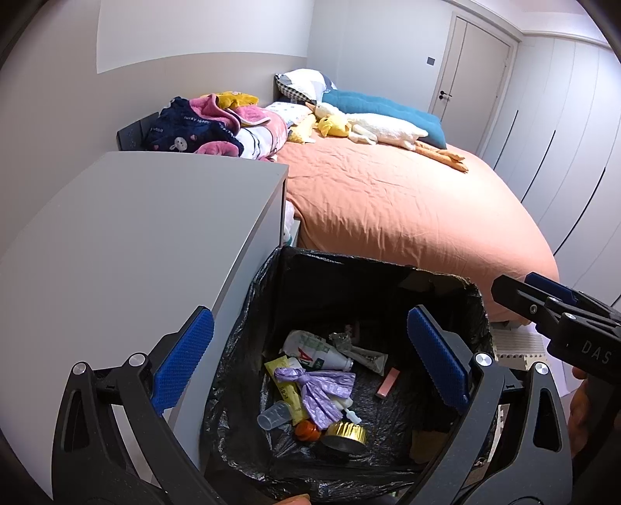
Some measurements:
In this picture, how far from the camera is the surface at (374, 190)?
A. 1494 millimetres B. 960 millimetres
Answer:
B
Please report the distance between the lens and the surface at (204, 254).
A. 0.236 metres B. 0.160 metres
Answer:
A
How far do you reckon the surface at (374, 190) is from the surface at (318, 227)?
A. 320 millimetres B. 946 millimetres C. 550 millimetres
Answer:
A
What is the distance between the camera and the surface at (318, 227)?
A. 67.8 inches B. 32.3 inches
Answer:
B
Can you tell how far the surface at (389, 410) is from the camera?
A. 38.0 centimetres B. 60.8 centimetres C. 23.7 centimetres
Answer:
A
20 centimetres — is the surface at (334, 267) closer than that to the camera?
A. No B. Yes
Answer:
A
